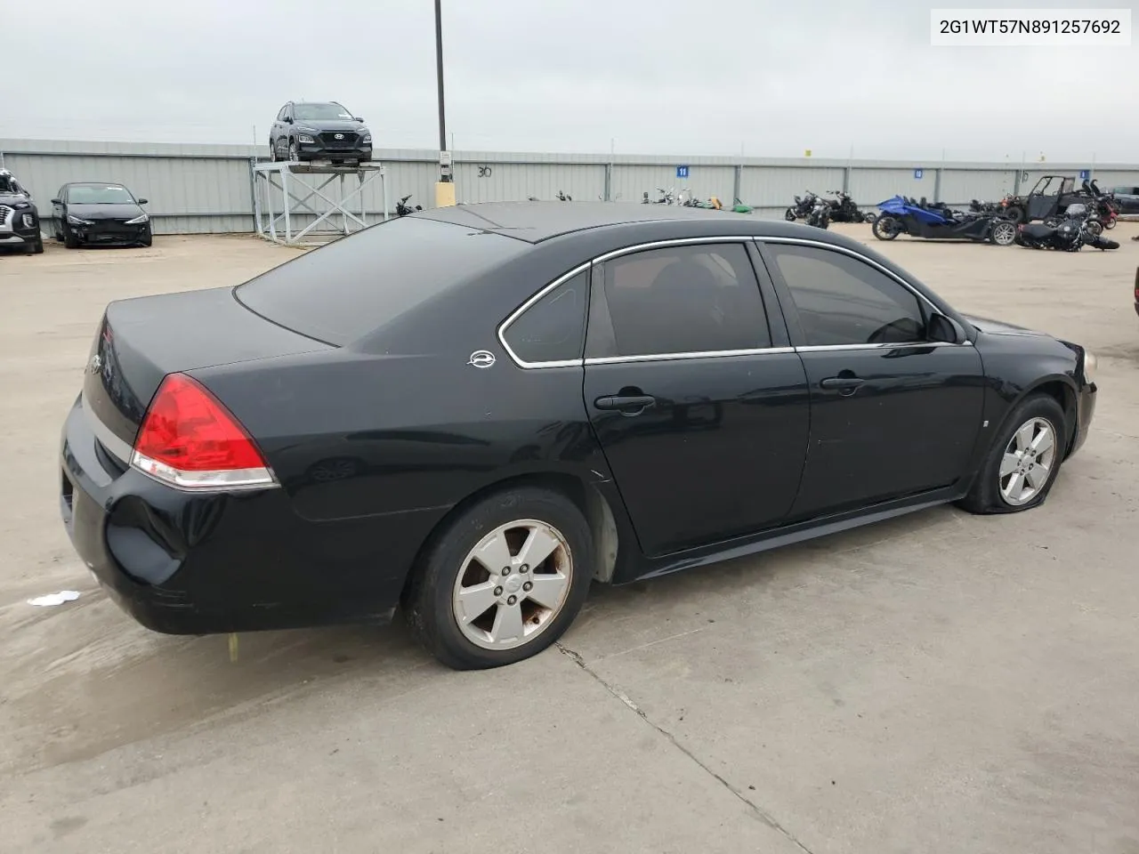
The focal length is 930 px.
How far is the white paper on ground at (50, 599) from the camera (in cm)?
362.1
